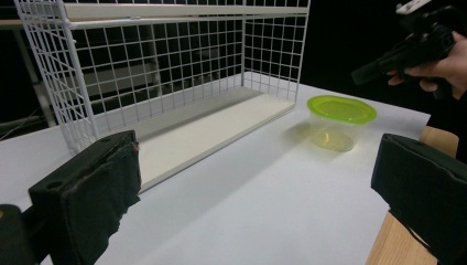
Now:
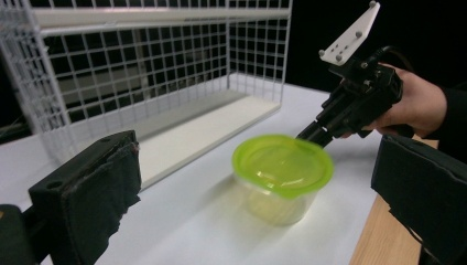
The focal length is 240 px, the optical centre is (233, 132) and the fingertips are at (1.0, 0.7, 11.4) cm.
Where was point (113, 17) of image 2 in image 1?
[137, 11]
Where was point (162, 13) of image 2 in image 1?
[182, 9]
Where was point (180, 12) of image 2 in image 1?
[198, 8]
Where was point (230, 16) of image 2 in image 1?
[248, 12]
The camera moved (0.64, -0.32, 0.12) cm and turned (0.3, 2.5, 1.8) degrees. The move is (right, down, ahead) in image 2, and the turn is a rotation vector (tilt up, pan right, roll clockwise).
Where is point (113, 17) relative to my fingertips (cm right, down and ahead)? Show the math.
Same point in image 1: (137, 11)
Lens distortion: small
Corrected for the turn = (137, 11) rotated by (-0.3, -2.5, -1.8) degrees = (121, 14)
Shift in x = 121 - 113 = 8 px, too small to triangulate
Depth: about 21.3 cm
Right of the camera: about -10.7 cm
Down from the camera: about -10.4 cm
Offset = (right, down, depth) - fingertips = (-10.7, -10.4, 21.3) - (1.0, 0.7, 11.4) = (-11.7, -11.1, 9.9) cm
Between the fingers? no
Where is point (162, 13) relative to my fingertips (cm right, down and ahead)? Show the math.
Same point in image 1: (182, 9)
Lens distortion: small
Corrected for the turn = (182, 9) rotated by (-0.3, -2.5, -1.8) degrees = (167, 11)
Shift in x = 167 - 162 = 5 px, too small to triangulate
Depth: about 24.7 cm
Right of the camera = (x - centre x) * depth / focal length = (162 - 233) * 24.7 / 240 = -7.3 cm
Down from the camera = (y - centre y) * depth / focal length = (13 - 132) * 24.7 / 240 = -12.2 cm
Offset = (right, down, depth) - fingertips = (-7.3, -12.2, 24.7) - (1.0, 0.7, 11.4) = (-8.3, -12.9, 13.3) cm
Between the fingers? no
